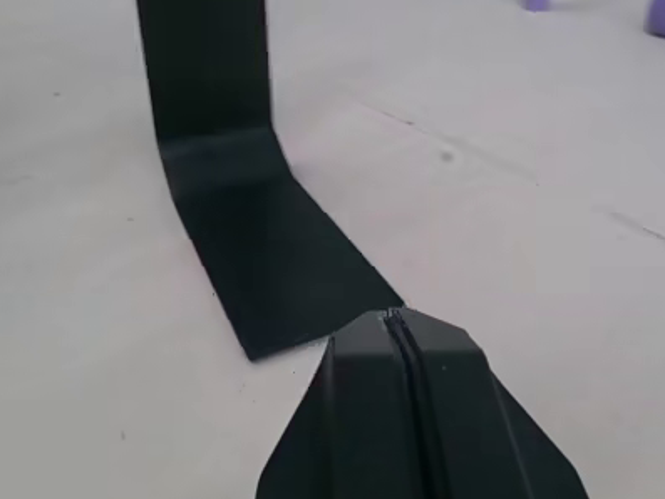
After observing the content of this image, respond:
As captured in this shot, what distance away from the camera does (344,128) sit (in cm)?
32.9

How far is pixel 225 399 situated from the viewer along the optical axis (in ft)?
0.611

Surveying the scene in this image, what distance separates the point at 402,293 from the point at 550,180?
0.345 ft

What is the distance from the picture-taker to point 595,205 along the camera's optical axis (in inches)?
10.69

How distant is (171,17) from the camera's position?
24.3cm

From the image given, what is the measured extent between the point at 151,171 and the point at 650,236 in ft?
0.693

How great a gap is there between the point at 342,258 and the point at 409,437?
17.4cm

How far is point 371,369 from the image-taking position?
0.073 meters

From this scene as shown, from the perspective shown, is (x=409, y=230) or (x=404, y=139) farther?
(x=404, y=139)

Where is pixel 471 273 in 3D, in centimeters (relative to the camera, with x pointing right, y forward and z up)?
(5.0, 23.5, -0.9)

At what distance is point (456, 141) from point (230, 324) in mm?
160

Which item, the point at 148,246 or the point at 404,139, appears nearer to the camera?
the point at 148,246

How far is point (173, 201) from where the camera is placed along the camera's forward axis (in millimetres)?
268

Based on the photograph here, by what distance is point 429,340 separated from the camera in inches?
3.06

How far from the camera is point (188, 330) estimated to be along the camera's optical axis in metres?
0.209

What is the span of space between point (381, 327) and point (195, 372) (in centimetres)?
12.4

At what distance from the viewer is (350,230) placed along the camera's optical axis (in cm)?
25.8

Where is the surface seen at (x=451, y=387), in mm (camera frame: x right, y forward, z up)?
(13, 70, -15)

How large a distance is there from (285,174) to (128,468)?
15.0cm

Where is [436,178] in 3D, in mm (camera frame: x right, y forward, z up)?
(46, 290, 31)
